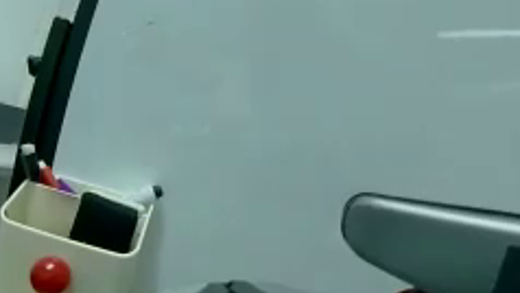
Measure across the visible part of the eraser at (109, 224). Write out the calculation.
Actual span ~ 5.1 cm
Edge pixels: (76, 214), (135, 232)
Span in pixels = sqrt((135 - 76)**2 + (232 - 214)**2) = 62 px
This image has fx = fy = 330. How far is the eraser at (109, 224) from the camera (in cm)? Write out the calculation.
Distance from the camera = focal length * actual span / span in pixels = 330 * 5.1 / 62 = 27.1 cm
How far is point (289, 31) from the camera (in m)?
0.365
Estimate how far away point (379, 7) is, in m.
0.381
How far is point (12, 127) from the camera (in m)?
1.930
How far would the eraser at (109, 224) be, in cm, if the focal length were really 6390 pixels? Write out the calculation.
Distance from the camera = focal length * actual span / span in pixels = 6390 * 5.1 / 62 = 525.6 cm
